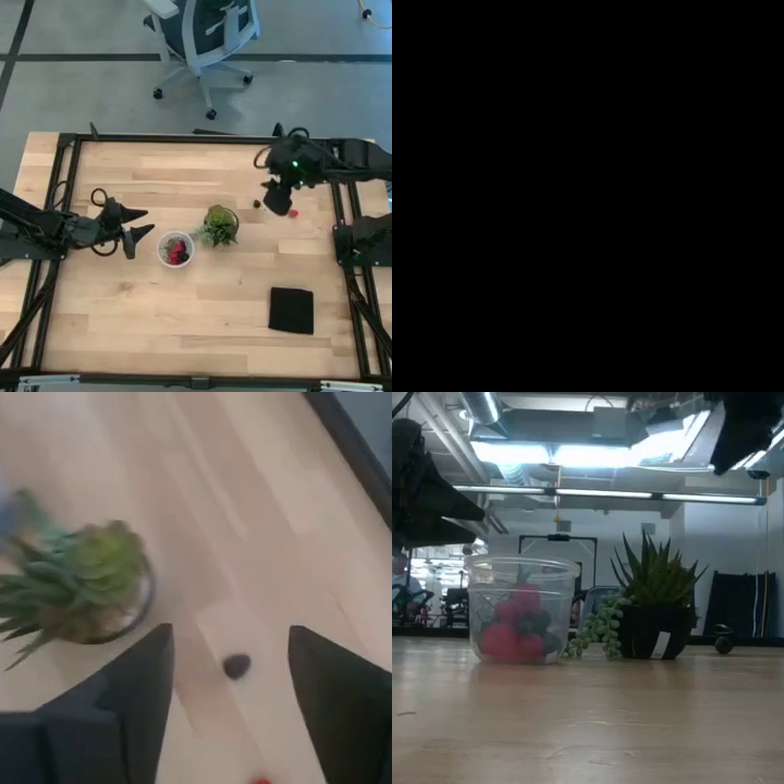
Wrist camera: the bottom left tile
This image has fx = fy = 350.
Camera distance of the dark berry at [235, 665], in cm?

34.6 cm from the camera.

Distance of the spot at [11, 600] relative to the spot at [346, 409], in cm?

Roughly 41.6 cm.

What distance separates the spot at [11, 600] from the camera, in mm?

It's 253 mm away.

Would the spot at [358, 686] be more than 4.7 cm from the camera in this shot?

Yes.

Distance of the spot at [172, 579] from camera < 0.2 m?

No.

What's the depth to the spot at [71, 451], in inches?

It's 15.6 in away.

